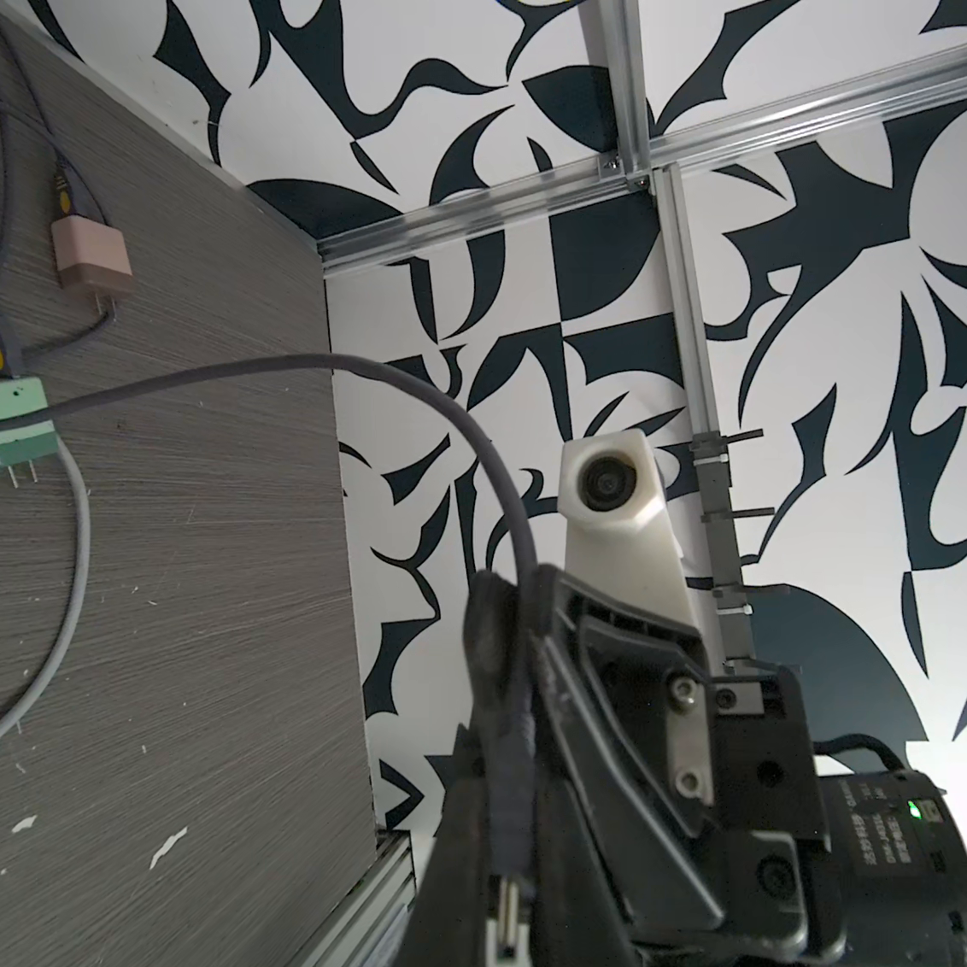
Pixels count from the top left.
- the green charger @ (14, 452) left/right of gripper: left
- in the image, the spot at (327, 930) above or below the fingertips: below
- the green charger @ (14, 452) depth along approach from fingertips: 24.8 cm
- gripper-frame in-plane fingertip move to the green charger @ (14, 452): left by 28.5 cm, down by 4.3 cm
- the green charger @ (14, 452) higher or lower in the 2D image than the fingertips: higher
